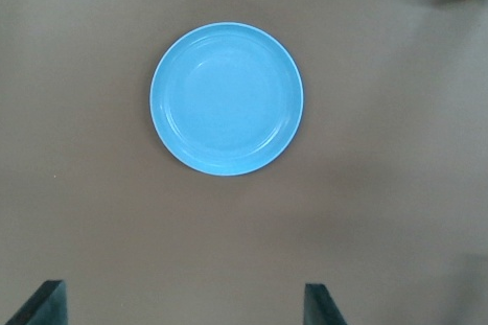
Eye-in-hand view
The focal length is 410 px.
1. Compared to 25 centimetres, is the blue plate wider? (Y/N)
N
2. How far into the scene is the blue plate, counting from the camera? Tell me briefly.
Its depth is about 53.9 centimetres.
